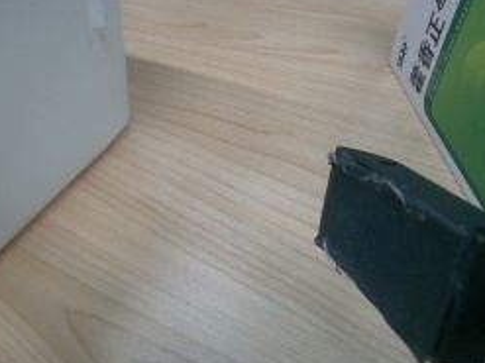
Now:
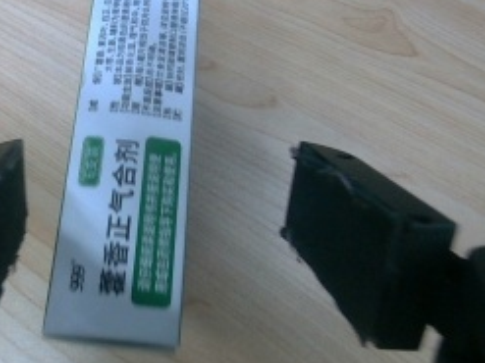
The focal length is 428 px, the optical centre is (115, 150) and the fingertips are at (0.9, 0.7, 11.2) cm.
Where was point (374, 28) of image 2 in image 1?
out of view
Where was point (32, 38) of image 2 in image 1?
[318, 79]
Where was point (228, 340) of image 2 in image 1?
out of view
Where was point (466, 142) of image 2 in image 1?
out of view
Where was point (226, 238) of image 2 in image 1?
out of view
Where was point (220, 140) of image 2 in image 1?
out of view
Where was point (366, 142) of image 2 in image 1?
out of view
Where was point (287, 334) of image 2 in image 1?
out of view
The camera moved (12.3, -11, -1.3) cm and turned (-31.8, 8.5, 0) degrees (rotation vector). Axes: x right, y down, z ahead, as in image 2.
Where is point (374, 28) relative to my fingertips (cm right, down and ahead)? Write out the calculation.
Match in image 1: out of view, so can't triangulate
Depth ~ 21.2 cm
Right of the camera = (x - centre x) * depth / focal length = (374 - 115) * 21.2 / 428 = 12.8 cm
Down from the camera = (y - centre y) * depth / focal length = (28 - 150) * 21.2 / 428 = -6.0 cm
Offset = (right, down, depth) - fingertips = (12.8, -6.0, 21.2) - (0.9, 0.7, 11.2) = (11.9, -6.7, 10.0) cm
If I closed now, would that point be between the fingertips? no
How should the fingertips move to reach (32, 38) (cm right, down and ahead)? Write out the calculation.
Match in image 1: (318, 79)
Lens distortion: small
With the camera's turn undone = (318, 79) rotated by (31.8, -8.5, 0) degrees = (290, -208)
Parallax in x = 290 - 32 = 258 px
Pixels from centre = 290 - 115 = 175 px
Depth = (focal length * move right - pixels from centre * move ahead) / parallax = (428 * 12.3 - 175 * (-1.3)) / 258 = (5264.4 - (-227.5)) / 258 = 5491.9 / 258 = 21.3 cm
Right of the camera = (x - centre x) * depth / focal length = (32 - 115) * 21.3 / 428 = -4.1 cm
Down from the camera = (y - centre y) * depth / focal length = (38 - 150) * 21.3 / 428 = -5.6 cm
Offset = (right, down, depth) - fingertips = (-4.1, -5.6, 21.3) - (0.9, 0.7, 11.2) = (-5.0, -6.3, 10.1) cm
If I closed now, would that point be between the fingertips? no
